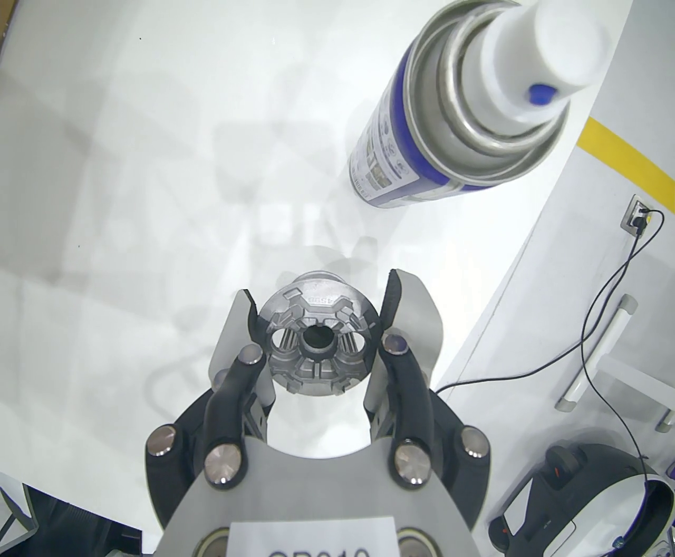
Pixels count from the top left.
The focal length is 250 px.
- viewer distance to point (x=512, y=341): 80cm
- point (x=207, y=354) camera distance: 19cm
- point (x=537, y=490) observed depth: 91cm
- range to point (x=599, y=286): 78cm
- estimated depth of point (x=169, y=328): 18cm
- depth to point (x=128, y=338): 18cm
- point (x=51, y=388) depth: 18cm
